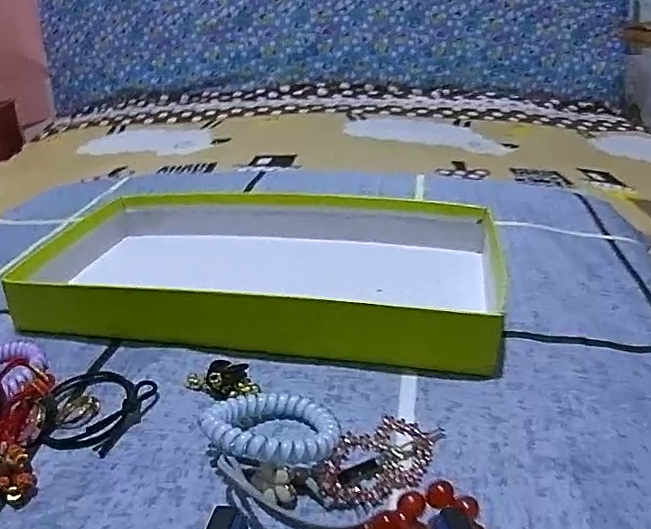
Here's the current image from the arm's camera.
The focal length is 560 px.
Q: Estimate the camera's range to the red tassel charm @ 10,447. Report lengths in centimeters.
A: 19.6
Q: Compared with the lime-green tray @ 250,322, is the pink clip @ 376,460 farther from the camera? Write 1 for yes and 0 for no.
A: 0
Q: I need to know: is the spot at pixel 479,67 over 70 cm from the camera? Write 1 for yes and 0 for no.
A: 1
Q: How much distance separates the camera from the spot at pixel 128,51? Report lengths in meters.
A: 1.488
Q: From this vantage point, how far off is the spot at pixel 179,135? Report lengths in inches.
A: 44.2
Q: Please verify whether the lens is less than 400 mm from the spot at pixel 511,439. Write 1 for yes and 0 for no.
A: 1
